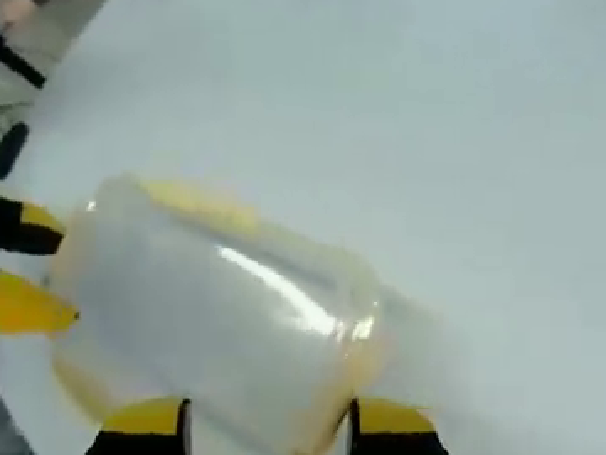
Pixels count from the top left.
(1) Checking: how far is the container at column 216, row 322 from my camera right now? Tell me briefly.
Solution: The container at column 216, row 322 is at a depth of 8.3 inches.
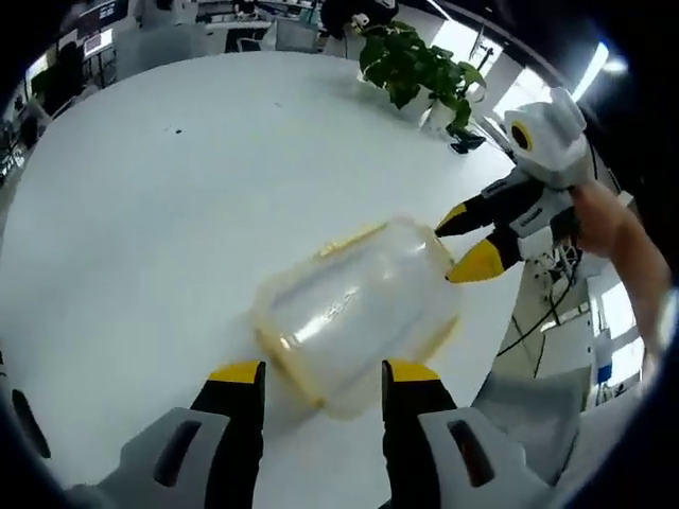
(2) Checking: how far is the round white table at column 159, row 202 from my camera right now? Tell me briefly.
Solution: The round white table at column 159, row 202 is at a depth of 7.9 inches.
